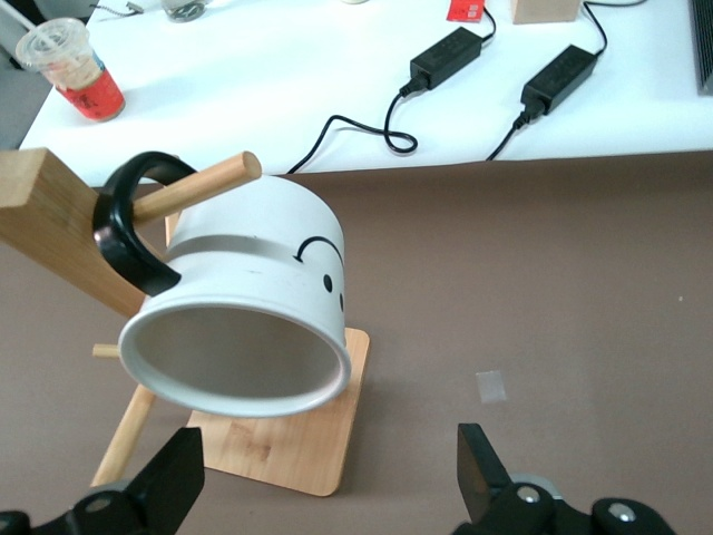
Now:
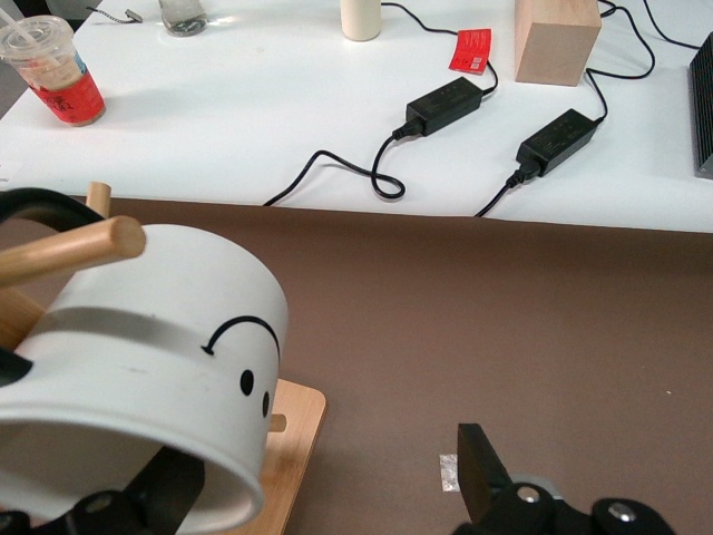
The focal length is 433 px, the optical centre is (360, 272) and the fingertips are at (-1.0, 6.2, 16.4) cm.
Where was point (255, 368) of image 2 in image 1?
[331, 274]
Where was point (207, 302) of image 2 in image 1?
[290, 226]
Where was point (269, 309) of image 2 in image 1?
[332, 233]
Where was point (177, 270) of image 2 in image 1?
[263, 204]
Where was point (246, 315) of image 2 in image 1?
[318, 236]
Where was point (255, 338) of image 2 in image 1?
[327, 253]
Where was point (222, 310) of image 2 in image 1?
[301, 232]
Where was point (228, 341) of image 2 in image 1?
[310, 253]
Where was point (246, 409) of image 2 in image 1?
[331, 302]
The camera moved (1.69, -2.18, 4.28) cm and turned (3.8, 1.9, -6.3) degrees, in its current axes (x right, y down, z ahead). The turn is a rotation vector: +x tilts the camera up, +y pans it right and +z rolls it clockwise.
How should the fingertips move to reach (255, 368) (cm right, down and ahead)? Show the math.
Match in image 1: (331, 274)
Lens distortion: small
With the camera's turn undone = (331, 274) rotated by (-3.8, -1.9, 6.3) degrees = (315, 299)
Disparity in y = 299 - 368 = -69 px
Pixels from centre = 299 - 272 = 27 px
Depth = (focal length * move down - pixels from centre * move ahead) / disparity = (433 * (-2.18) - 27 * 4.28) / (-69) = (-943.94 - 115.56) / (-69) = -1059.5 / (-69) = 15.4 cm
Right of the camera = (x - centre x) * depth / focal length = (255 - 360) * 15.4 / 433 = -3.7 cm
Down from the camera = (y - centre y) * depth / focal length = (368 - 272) * 15.4 / 433 = 3.4 cm
From the fingertips = (right, down, depth) - fingertips = (-3.7, 3.4, 15.4) - (-1.0, 6.2, 16.4) = (-2.7, -2.8, -1.0) cm
Between the fingers? no
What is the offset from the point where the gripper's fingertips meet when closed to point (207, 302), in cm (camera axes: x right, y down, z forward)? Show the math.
Match in image 1: (290, 226)
Lens distortion: small
With the camera's turn undone = (290, 226) rotated by (-3.8, -1.9, 6.3) degrees = (280, 246)
Disparity in x = 280 - 207 = 73 px
Pixels from centre = 280 - 360 = -80 px
Depth = (focal length * move right - pixels from centre * move ahead) / disparity = (433 * 1.69 - (-80) * 4.28) / 73 = (731.77 - (-342.4)) / 73 = 1074.17 / 73 = 14.7 cm
Right of the camera = (x - centre x) * depth / focal length = (207 - 360) * 14.7 / 433 = -5.2 cm
Down from the camera = (y - centre y) * depth / focal length = (302 - 272) * 14.7 / 433 = 1.0 cm
From the fingertips = (right, down, depth) - fingertips = (-5.2, 1.0, 14.7) - (-1.0, 6.2, 16.4) = (-4.2, -5.2, -1.7) cm
Between the fingers? no
